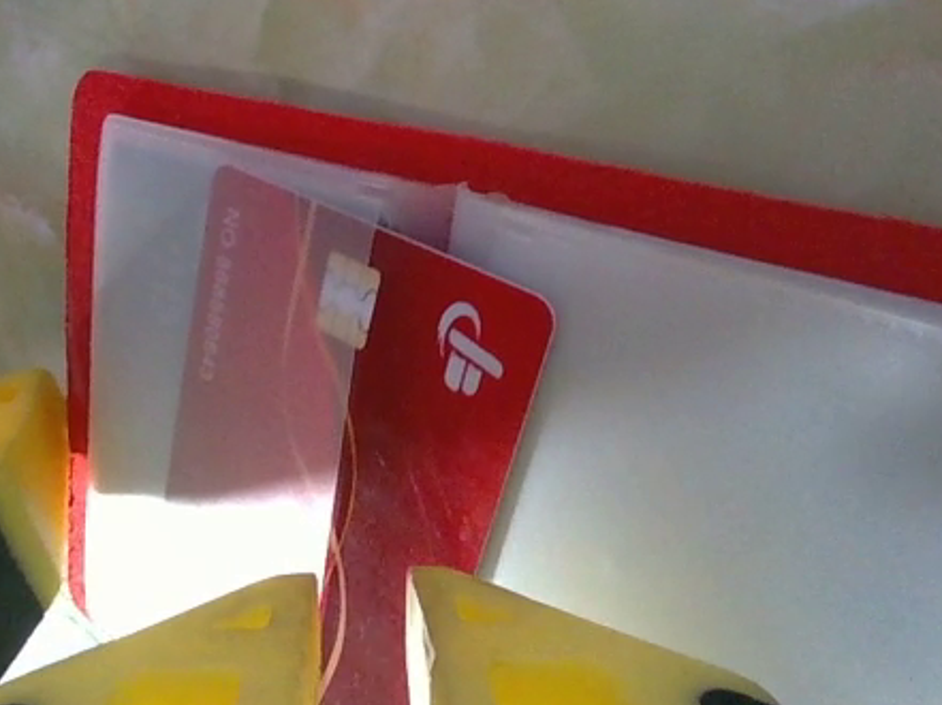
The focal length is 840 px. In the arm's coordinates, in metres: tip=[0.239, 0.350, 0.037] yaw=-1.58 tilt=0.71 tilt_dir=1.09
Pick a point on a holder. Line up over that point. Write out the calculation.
Holder: at (727, 229)
Going straight down, the gripper lands at: (445, 554)
Error right in the picture ≈ 0.032 m
Error up in the picture ≈ 0.042 m
Picture right, in the arm's axes = (cos(yaw), sin(yaw)) = (cos(-1.58), sin(-1.58)) = (-0.009, -1.000)
Picture up, in the arm's axes = (-sin(yaw), cos(yaw)) = (1.000, -0.009)
Move = error right × picture right + error up × picture up = 0.032 × (-0.009, -1.000) + 0.042 × (1.000, -0.009) = (0.042, -0.032) m
Target = tip + move = (0.239, 0.350) + (0.042, -0.032) = (0.281, 0.318) m
Length of the move = √(0.042² + (-0.032)²) = 0.053 m
Lined up before the move (within 0.02 m)? 0.053 ≥ 0.02, so no
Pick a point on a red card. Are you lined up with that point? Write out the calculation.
Red card: at (396, 392)
Going straight down, the gripper lands at: (445, 554)
Error right in the picture ≈ -0.006 m
Error up in the picture ≈ 0.021 m
Picture right, in the arm's axes = (cos(yaw), sin(yaw)) = (cos(-1.58), sin(-1.58)) = (-0.009, -1.000)
Picture up, in the arm's axes = (-sin(yaw), cos(yaw)) = (1.000, -0.009)
Move = error right × picture right + error up × picture up = -0.006 × (-0.009, -1.000) + 0.021 × (1.000, -0.009) = (0.021, 0.006) m
Target = tip + move = (0.239, 0.350) + (0.021, 0.006) = (0.260, 0.356) m
Length of the move = √(0.021² + 0.006²) = 0.022 m
Lined up (within 0.02 m)? 0.022 ≥ 0.02, so no
